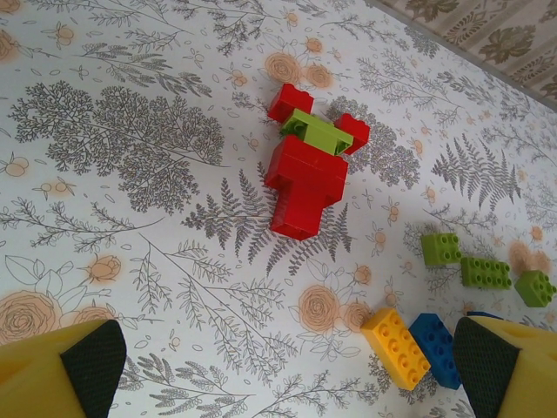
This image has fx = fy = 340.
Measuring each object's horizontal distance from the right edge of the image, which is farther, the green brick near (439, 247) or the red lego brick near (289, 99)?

the red lego brick

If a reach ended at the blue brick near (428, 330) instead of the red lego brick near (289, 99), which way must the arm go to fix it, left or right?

left

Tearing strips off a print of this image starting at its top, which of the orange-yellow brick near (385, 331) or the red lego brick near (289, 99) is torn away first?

the red lego brick

